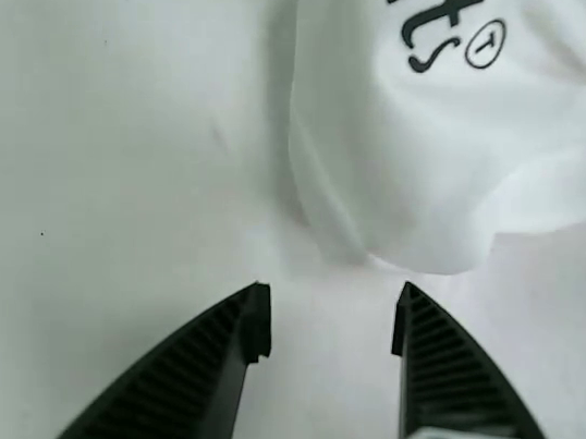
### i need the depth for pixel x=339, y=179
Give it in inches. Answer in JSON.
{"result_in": 6.8}

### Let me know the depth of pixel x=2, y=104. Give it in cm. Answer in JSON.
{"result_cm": 19.9}

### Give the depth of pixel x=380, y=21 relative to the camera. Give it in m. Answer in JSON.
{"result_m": 0.157}

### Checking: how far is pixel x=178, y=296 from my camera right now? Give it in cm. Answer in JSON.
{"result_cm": 19.6}

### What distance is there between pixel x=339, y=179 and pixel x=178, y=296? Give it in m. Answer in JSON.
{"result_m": 0.080}

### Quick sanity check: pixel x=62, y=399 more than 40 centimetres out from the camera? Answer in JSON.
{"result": false}

